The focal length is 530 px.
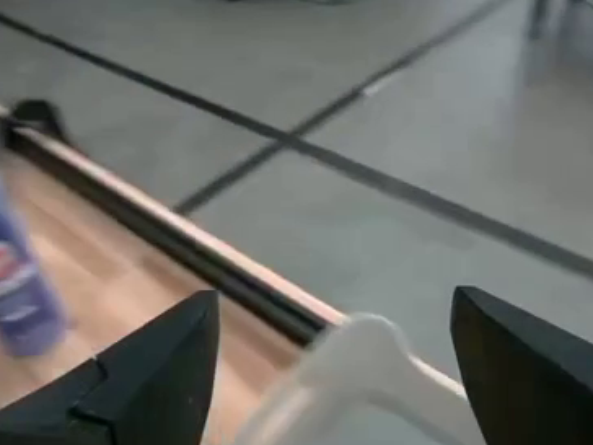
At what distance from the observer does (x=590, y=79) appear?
7.565 feet

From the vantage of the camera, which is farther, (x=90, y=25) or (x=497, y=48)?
(x=90, y=25)

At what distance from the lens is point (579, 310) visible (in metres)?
1.405

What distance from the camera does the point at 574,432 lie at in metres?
0.067

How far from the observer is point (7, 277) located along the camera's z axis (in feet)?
1.118

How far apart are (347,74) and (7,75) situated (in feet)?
5.837

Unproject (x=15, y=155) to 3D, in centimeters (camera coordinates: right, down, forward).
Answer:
(-31.5, -7.5, 59.2)

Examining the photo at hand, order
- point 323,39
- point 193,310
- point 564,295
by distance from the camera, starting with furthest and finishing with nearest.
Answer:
1. point 323,39
2. point 564,295
3. point 193,310

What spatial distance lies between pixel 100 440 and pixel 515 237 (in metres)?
1.714

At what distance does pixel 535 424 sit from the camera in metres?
0.077

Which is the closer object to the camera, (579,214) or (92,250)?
(92,250)

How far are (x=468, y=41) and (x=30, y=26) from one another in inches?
102.06

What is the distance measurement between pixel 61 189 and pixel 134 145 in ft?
5.604

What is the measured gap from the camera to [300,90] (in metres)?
2.411

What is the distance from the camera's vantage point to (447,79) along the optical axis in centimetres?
239.6

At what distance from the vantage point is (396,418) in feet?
1.081

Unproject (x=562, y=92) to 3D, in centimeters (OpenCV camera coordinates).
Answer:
(113.1, -55.3, 224.2)

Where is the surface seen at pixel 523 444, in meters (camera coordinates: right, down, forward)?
(0.035, 0.034, 0.080)

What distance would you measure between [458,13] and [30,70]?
233.7cm

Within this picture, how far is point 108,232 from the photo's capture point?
486mm

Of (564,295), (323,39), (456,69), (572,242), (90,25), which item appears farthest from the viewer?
(90,25)

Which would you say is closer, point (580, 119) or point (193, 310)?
point (193, 310)

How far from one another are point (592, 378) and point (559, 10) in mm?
3329
